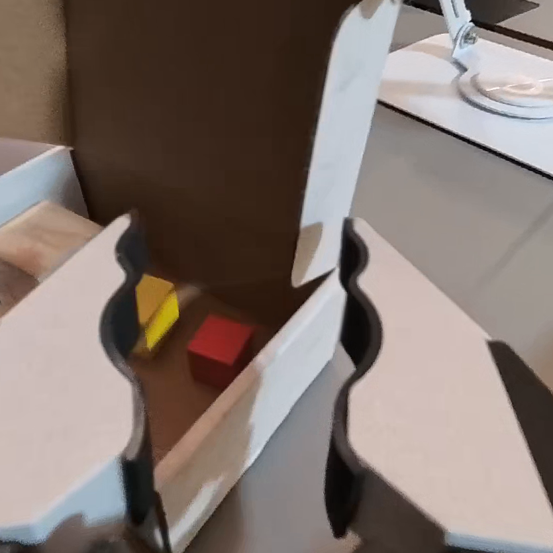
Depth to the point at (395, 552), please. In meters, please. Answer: 0.069 meters.
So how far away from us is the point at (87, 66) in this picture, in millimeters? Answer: 209 millimeters.
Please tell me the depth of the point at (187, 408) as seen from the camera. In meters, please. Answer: 0.213 meters.
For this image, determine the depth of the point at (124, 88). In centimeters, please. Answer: 20.4 centimeters.
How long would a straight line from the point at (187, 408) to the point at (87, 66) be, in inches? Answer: 5.7 inches.
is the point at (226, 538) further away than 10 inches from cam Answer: No.
